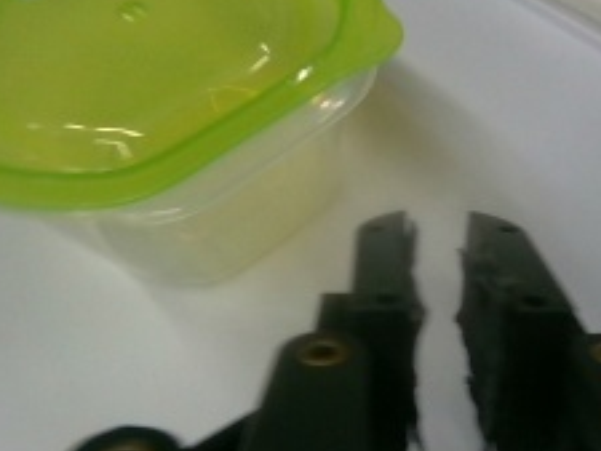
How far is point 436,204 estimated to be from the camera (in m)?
0.16

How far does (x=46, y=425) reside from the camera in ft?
0.48

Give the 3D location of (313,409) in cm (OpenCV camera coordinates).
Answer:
(0.2, 2.0, 6.2)

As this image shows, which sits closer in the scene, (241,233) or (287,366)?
(287,366)

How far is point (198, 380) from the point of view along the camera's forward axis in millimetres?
145

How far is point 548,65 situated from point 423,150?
0.182 ft

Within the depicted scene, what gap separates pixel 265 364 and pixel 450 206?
2.61 inches

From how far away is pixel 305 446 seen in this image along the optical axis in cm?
5.6

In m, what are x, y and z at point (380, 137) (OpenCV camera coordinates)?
(0.025, -0.027, 0.178)

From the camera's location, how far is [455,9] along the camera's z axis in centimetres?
20.6

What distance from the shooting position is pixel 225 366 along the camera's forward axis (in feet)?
0.48

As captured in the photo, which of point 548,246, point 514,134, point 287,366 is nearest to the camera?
point 287,366

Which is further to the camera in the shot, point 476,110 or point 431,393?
point 476,110

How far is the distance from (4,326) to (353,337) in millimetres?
123

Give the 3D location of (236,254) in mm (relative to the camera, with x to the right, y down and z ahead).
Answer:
(-17, 8, 162)

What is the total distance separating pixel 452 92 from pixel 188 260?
0.10m

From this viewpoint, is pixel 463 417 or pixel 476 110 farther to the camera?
pixel 476 110

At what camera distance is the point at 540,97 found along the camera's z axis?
0.581ft

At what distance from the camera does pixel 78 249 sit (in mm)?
173

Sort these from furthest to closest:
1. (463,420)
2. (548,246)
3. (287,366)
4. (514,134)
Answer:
(514,134), (548,246), (463,420), (287,366)

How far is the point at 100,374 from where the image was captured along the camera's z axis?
0.15 m

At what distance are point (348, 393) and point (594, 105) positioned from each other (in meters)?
0.15
